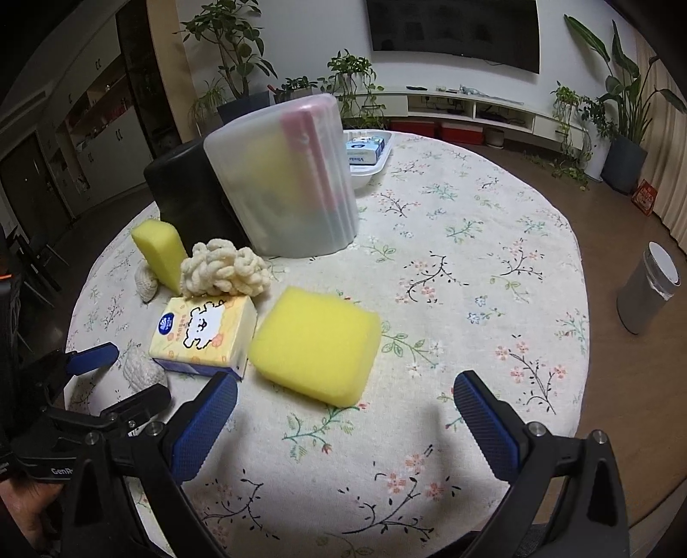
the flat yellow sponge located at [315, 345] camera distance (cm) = 13.7
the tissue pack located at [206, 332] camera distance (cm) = 15.1
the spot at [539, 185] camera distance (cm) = 117.9
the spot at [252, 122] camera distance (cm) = 14.4
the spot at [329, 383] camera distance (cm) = 12.4
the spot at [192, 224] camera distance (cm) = 20.5
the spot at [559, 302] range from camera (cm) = 16.0
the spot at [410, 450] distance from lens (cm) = 11.8
